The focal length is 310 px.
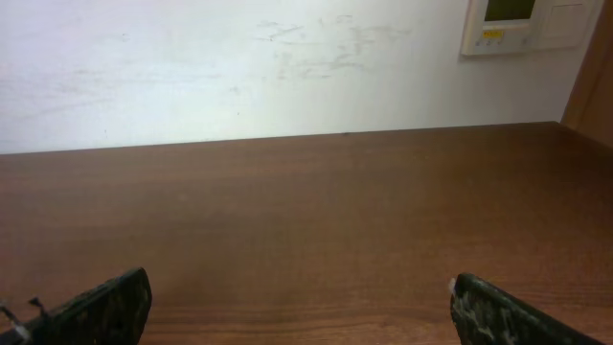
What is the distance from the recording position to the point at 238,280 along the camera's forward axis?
31.3 cm

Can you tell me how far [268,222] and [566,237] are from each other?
342 mm

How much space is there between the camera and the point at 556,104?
2.048 ft

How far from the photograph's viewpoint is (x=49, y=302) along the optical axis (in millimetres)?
299

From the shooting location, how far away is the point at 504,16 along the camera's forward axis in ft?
1.736

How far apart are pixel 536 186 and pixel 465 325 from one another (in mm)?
451

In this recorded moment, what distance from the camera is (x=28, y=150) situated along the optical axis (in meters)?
0.616

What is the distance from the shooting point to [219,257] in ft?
1.123

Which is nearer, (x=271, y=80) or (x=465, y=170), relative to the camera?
(x=465, y=170)

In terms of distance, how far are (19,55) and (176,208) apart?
1.360 ft

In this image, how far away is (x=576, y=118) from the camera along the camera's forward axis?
60.8cm

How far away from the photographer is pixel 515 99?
0.614m

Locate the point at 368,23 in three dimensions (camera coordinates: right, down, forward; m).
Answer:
(0.111, -0.256, 0.533)

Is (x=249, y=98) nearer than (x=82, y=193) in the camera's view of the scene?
No

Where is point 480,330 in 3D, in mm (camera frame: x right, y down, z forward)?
(46, 41, 80)

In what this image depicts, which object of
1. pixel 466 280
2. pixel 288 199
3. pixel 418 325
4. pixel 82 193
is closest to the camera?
pixel 466 280

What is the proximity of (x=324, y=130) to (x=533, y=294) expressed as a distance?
1.417 feet
